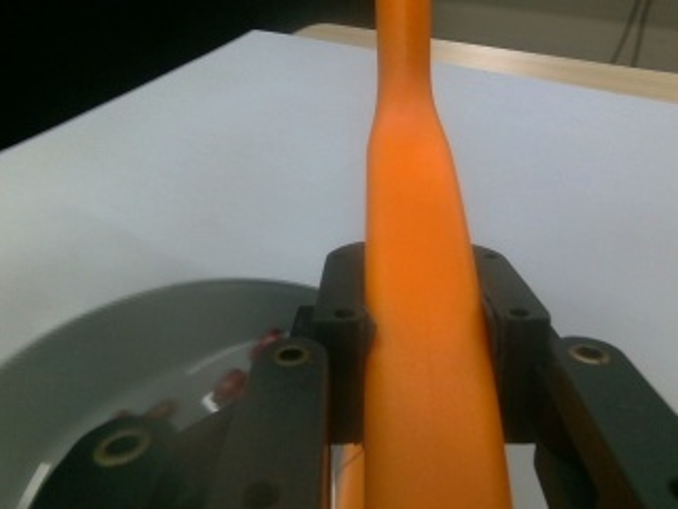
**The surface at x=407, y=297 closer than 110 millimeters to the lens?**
yes

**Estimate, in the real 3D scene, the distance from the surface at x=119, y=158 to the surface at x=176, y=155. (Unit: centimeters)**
The distance is about 4.8 centimeters.

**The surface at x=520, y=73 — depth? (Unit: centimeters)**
I'd say 41.4 centimeters.

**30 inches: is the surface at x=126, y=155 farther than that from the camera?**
no

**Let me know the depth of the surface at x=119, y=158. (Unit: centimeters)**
Its depth is about 36.2 centimeters.

